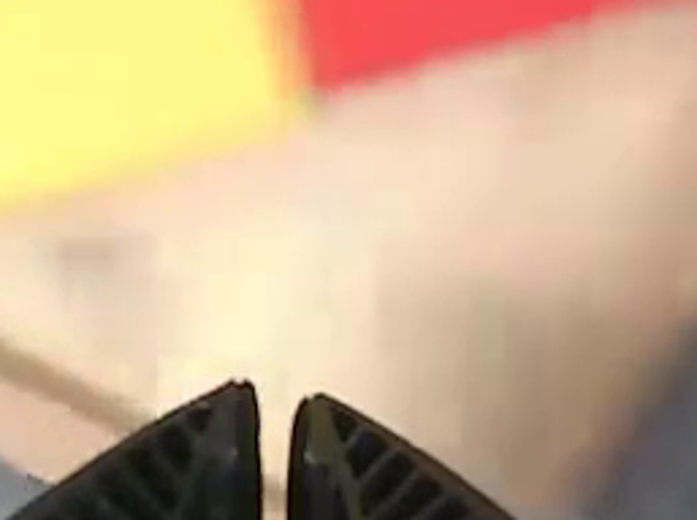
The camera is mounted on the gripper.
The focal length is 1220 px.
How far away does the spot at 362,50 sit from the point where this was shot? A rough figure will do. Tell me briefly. The depth of the spot at 362,50 is 16 centimetres.
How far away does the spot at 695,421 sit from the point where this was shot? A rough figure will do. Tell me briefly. The depth of the spot at 695,421 is 18 centimetres.
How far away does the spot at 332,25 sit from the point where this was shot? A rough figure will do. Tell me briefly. The depth of the spot at 332,25 is 16 centimetres.
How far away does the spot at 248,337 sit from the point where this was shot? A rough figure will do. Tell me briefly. The depth of the spot at 248,337 is 17 centimetres.
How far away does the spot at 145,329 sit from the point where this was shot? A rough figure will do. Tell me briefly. The depth of the spot at 145,329 is 17 centimetres.
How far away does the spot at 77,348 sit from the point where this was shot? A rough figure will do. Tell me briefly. The depth of the spot at 77,348 is 17 centimetres.
